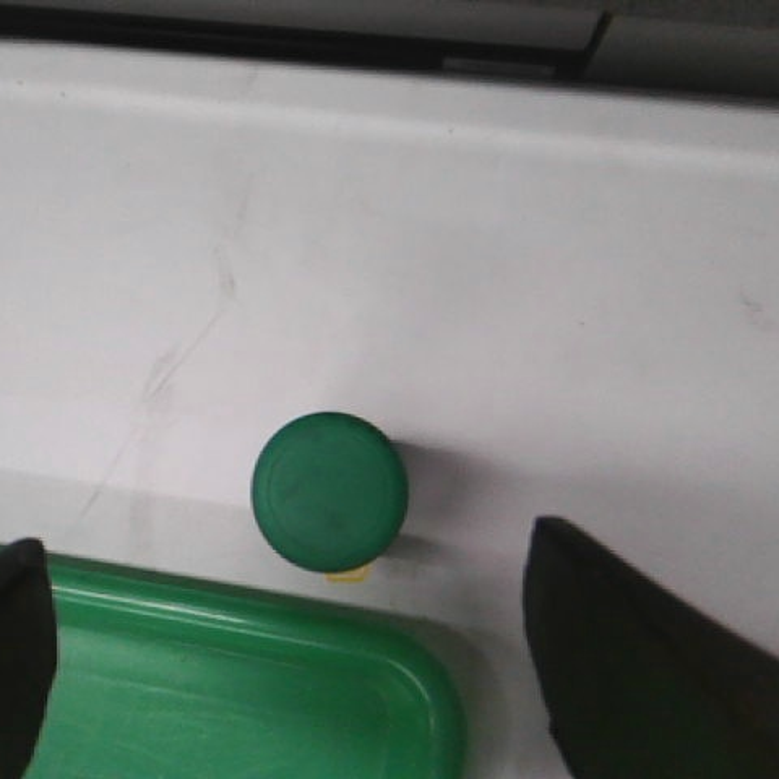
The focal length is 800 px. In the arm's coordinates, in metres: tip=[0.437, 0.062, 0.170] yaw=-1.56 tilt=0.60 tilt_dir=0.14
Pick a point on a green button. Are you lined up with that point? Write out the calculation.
Green button: pixel (330, 482)
Going straight down, the gripper lands at: (329, 577)
Offset right in the picture ~ 0.001 m
Offset up in the picture ~ 0.022 m
Picture right, in the arm's axes = (cos(yaw), sin(yaw)) = (cos(-1.56), sin(-1.56)) = (0.011, -1.000)
Picture up, in the arm's axes = (-sin(yaw), cos(yaw)) = (1.000, 0.011)
Move = offset right * picture right + offset up * picture up = 0.001 * (0.011, -1.000) + 0.022 * (1.000, 0.011) = (0.022, -0.001) m
Target = tip + move = (0.437, 0.062) + (0.022, -0.001) = (0.459, 0.061) m
Length of the move = sqrt(0.022**2 + (-0.001)**2) = 0.022 m
Lined up (within 0.02 m)? 0.022 >= 0.02, so no
